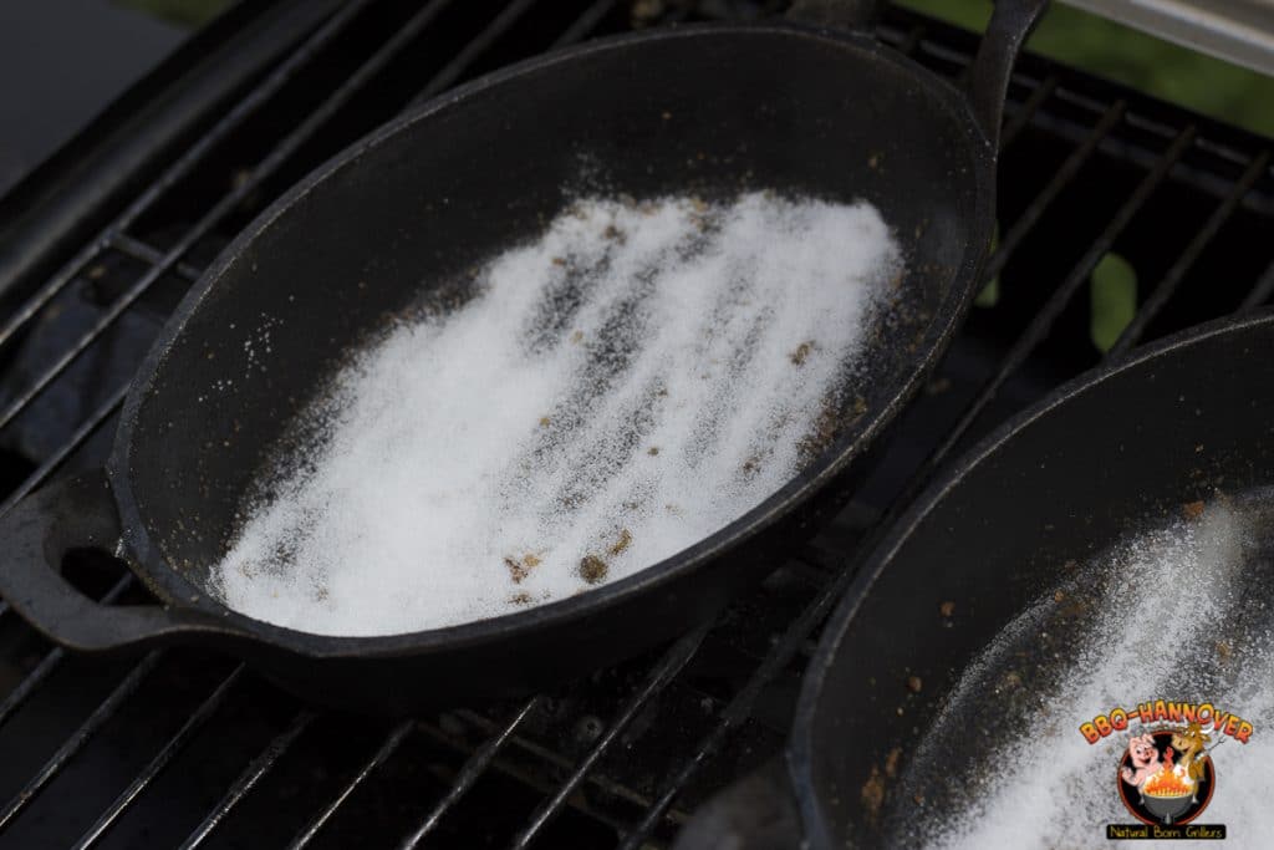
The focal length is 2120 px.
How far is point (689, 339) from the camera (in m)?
0.683
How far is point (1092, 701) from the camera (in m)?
0.597
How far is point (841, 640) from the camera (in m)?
0.533
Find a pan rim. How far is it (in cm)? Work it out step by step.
Location: (661, 569)
Opposite edges: (133, 563), (993, 173)
Size in the image = sqrt((993 - 133)**2 + (563 - 173)**2) = 944 px
Physical size ~ 25.5 cm
Depth = focal length * physical size / size in the image = 2120 * 25.5 / 944 = 57.3 cm
